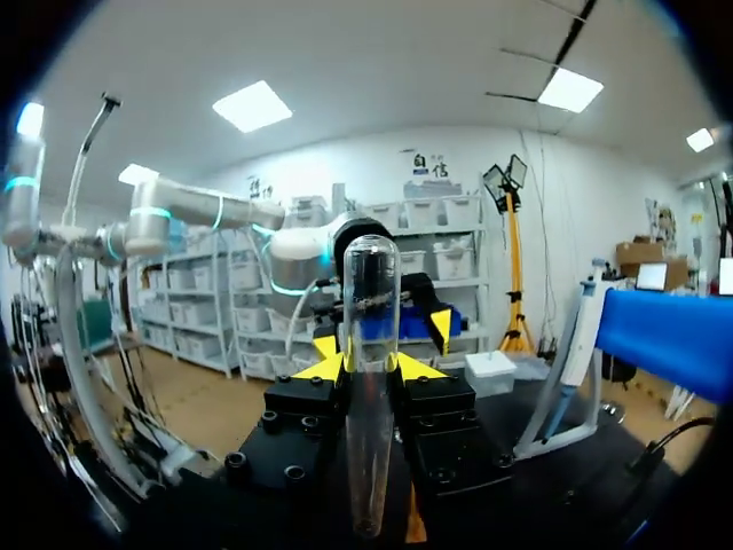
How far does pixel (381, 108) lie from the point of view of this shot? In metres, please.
About 2.031 m.
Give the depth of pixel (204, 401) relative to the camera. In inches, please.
About 60.1 in.
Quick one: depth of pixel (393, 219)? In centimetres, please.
About 192.8 cm.
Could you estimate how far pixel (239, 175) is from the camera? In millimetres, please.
About 2745 mm.
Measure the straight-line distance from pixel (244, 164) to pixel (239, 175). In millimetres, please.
About 173 mm.
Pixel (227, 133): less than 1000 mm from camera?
No.
